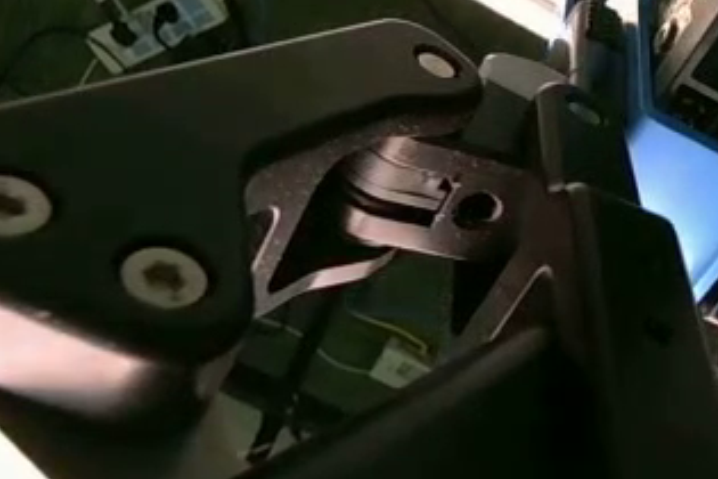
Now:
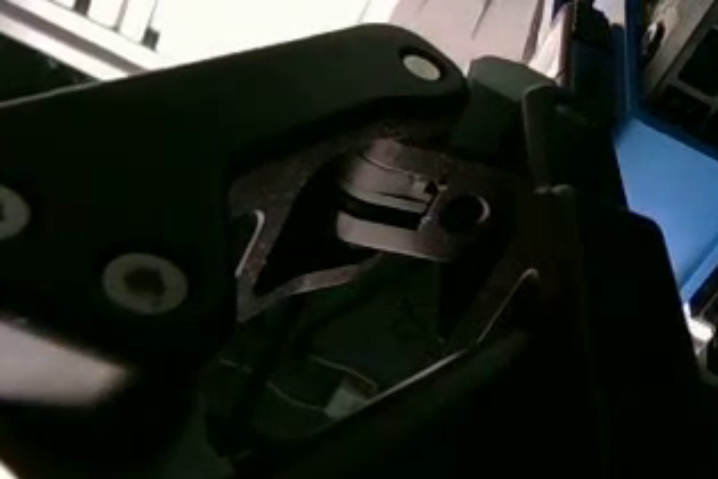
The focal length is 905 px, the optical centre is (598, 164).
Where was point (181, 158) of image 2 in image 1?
on the gripper
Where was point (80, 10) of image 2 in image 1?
out of view
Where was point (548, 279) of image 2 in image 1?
on the gripper
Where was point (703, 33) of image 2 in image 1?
moved
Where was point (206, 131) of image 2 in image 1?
on the gripper
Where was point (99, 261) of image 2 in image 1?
on the gripper
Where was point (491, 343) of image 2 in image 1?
on the gripper
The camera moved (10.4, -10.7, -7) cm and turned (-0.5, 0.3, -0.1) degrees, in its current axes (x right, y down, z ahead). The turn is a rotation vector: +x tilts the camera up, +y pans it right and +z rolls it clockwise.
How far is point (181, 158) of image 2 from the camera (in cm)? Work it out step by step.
Same point in image 1: it moves with the camera, so can't triangulate
Depth by eye ≈ 8.0 cm
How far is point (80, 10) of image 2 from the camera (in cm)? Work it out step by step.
Same point in image 1: out of view, so can't triangulate
Depth by eye ≈ 50.3 cm
